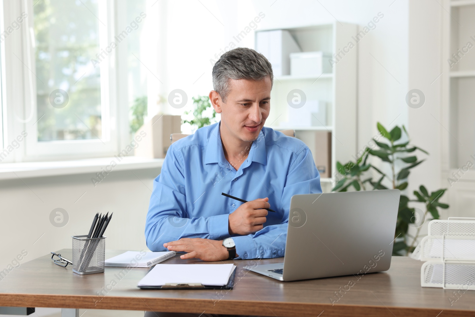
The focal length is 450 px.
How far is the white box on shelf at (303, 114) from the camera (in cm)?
346.3
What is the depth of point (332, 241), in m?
1.11
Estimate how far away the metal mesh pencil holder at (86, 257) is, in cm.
120.8
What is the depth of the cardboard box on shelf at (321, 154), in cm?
340.8
